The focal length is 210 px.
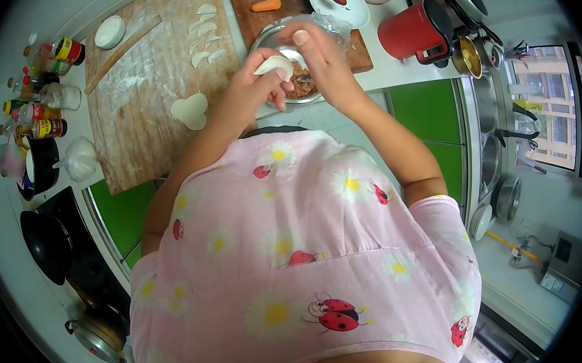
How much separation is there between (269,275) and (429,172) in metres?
0.284

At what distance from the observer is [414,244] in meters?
0.192

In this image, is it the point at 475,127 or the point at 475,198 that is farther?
the point at 475,198

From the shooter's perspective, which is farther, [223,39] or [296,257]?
[223,39]

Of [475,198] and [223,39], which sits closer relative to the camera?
[223,39]

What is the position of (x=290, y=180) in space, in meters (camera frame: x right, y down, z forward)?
(-0.001, -0.002, 0.289)

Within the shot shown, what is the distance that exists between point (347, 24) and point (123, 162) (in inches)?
25.90

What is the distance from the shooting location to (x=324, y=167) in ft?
0.889

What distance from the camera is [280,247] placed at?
7.91 inches

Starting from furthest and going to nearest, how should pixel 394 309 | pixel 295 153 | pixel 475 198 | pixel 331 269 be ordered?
pixel 475 198, pixel 295 153, pixel 331 269, pixel 394 309

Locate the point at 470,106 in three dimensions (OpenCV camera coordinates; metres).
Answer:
(0.844, -0.328, 0.647)

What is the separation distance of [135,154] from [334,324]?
1.832 ft

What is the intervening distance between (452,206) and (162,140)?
604 millimetres

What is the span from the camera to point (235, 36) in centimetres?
42.7

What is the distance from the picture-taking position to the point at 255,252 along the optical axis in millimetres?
186

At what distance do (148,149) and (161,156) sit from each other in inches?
1.69

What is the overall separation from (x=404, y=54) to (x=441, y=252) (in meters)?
0.620

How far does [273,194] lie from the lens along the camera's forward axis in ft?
0.866

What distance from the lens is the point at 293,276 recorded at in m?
0.171

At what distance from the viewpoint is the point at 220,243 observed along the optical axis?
0.194 metres

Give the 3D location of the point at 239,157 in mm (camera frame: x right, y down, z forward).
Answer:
(-80, -37, 314)

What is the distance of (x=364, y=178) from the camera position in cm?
25.9

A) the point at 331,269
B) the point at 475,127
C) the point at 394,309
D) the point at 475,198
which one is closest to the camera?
the point at 394,309
